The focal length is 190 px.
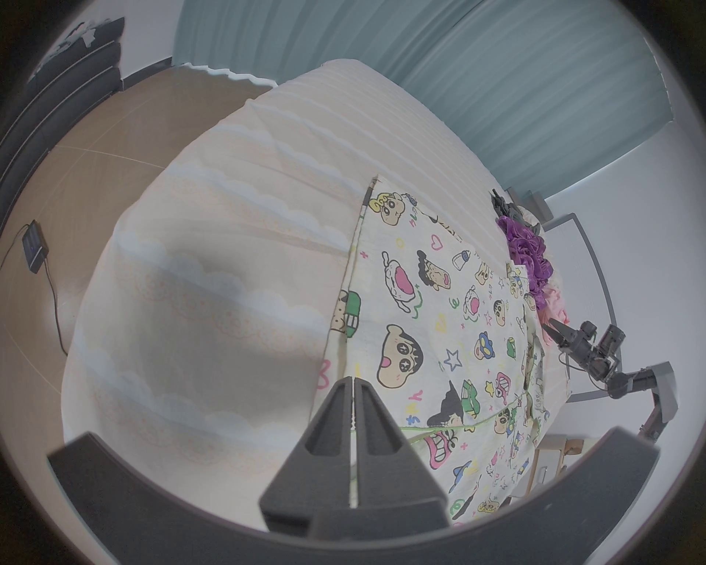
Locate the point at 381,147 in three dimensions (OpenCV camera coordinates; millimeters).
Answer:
(49, -222, 272)

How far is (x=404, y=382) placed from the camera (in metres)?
0.13

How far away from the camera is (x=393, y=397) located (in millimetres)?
126

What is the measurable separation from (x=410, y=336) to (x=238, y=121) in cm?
29.0

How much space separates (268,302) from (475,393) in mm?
248

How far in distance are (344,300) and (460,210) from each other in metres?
0.34

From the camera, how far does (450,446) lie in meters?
0.13

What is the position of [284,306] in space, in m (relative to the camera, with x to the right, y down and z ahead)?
(-0.045, 0.016, 0.122)

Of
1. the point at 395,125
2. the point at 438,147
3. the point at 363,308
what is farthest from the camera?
the point at 438,147

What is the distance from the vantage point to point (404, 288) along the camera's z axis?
0.18 m

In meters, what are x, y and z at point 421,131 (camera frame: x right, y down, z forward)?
(0.203, -0.437, 0.446)

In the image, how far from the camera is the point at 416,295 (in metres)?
0.19

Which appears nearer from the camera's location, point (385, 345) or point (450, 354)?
point (385, 345)

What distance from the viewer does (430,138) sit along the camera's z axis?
0.46m

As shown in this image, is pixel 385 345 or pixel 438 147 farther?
pixel 438 147

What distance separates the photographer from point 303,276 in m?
0.14

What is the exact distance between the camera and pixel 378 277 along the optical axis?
0.557 ft

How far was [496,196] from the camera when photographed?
23.30 inches

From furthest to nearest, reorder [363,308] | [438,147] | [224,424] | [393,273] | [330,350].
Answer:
[438,147] → [393,273] → [363,308] → [330,350] → [224,424]

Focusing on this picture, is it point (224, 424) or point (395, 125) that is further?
point (395, 125)

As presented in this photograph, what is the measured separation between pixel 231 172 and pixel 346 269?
0.13 m

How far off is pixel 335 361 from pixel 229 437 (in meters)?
0.08

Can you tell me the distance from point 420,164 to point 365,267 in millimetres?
292
